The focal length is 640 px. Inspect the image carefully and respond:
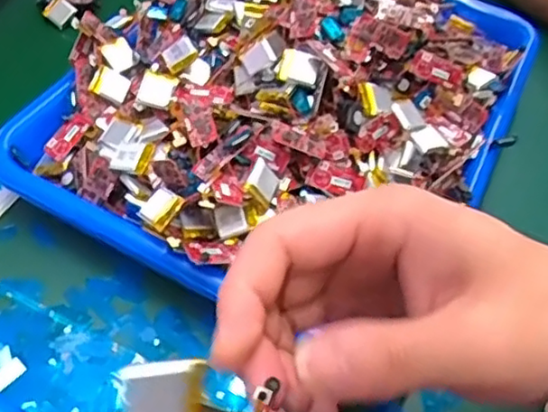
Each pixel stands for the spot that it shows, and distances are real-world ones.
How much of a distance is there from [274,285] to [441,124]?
0.706ft

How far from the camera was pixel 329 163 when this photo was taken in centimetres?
33.0

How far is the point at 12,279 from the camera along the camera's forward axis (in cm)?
32.6

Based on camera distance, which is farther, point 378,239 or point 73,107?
point 73,107

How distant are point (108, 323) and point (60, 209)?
63 mm

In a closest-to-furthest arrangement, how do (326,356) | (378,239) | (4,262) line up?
(326,356), (378,239), (4,262)

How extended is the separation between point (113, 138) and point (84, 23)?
0.256ft

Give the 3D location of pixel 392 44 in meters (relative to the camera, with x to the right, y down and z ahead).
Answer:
(0.066, -0.091, 0.358)

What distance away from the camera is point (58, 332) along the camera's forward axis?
0.312 meters

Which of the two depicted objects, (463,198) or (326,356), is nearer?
(326,356)

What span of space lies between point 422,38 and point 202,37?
0.133 m

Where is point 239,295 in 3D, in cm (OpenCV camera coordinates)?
(-1.0, 2.7, 19.1)

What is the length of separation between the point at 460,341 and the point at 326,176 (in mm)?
154

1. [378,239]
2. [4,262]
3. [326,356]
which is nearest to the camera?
[326,356]

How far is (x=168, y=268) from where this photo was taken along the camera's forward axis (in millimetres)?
311

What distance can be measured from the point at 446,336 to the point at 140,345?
0.171 m

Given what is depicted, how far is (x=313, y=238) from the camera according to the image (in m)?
0.201

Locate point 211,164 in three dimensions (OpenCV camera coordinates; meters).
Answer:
(-0.031, -0.020, 0.316)

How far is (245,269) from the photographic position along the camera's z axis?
195 mm

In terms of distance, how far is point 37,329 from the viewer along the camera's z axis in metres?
0.311

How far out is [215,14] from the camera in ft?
1.289

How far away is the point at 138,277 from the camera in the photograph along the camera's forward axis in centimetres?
33.6
